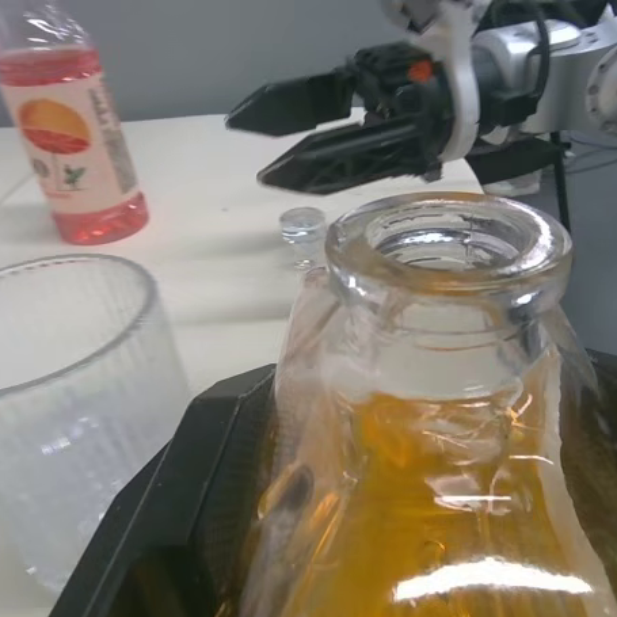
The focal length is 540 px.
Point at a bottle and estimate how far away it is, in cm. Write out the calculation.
Location: (45, 57)
Opposite edges: (19, 131), (111, 101)
Span in the image = sqrt((111 - 19)^2 + (131 - 101)^2) = 97 px
Real span ≈ 5.9 cm
Depth = focal length * real span / span in the image = 540 * 5.9 / 97 = 32.8 cm
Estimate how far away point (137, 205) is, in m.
0.39
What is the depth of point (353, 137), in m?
0.25
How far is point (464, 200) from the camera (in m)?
0.09
